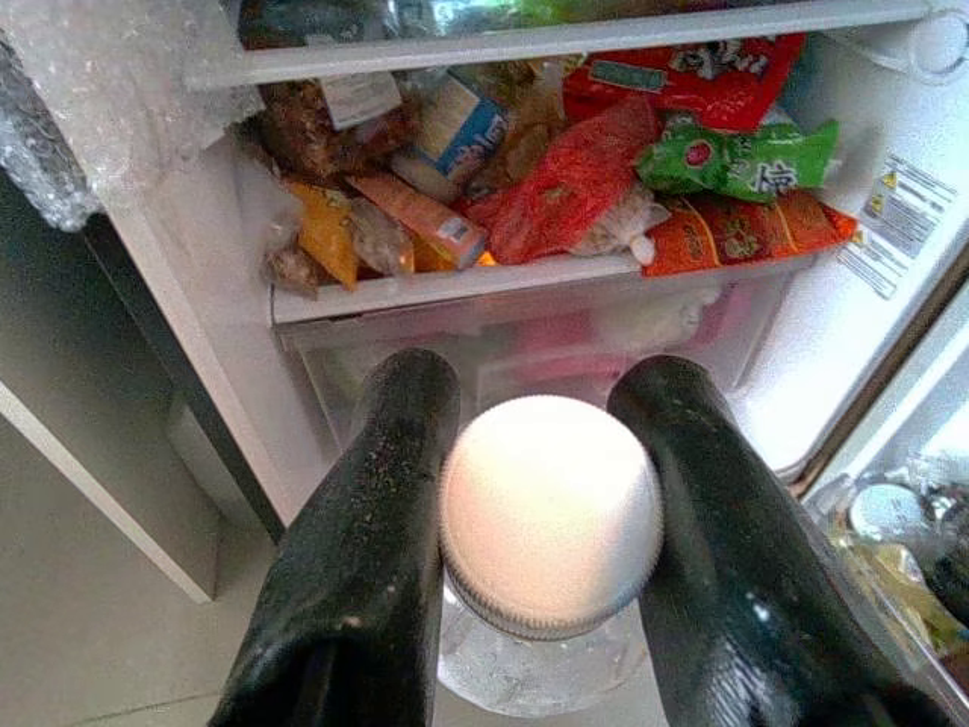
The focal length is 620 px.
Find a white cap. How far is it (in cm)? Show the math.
Position in the image: (550, 492)
Edge pixels: (551, 397), (551, 638)
Size in pixels = 638 − 397 = 241 px
Actual size ≈ 3.0 cm
Depth = focal length × actual size ÷ size in pixels = 620 × 3.0 ÷ 241 = 7.7 cm
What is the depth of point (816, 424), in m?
0.70
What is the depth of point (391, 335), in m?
0.59
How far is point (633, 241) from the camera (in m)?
0.56
